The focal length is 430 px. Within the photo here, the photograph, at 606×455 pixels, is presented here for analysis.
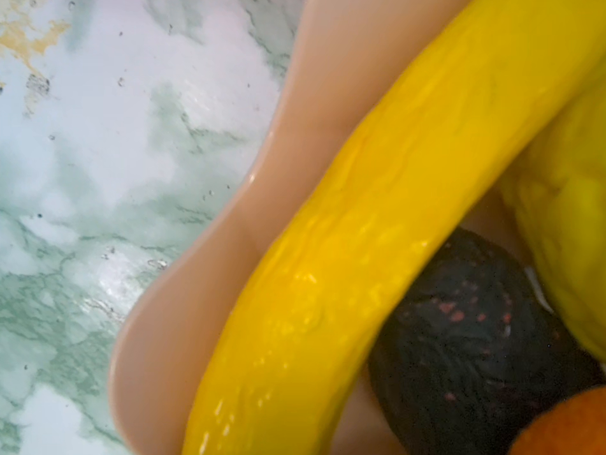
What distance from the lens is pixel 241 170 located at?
0.15 metres

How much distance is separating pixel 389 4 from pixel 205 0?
8.2 centimetres

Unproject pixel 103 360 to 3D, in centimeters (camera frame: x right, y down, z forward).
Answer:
(-7.7, 4.8, 15.6)

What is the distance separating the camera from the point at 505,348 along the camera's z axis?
0.09 meters

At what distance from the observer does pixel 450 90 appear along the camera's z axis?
0.08 metres

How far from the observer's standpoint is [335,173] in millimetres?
79

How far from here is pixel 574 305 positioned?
9.2 cm

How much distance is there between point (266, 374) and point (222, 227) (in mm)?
34

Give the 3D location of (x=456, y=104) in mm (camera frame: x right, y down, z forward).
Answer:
(25, -19, 75)

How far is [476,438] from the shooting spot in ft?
0.31

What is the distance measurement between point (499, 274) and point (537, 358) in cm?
1.7

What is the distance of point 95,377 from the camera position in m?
0.16

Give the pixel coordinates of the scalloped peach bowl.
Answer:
(195, 297)

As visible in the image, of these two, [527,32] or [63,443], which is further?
[63,443]

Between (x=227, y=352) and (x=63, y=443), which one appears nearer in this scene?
(x=227, y=352)

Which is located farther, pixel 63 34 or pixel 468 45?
pixel 63 34

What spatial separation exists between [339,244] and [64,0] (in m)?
0.14

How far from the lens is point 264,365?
0.07 metres
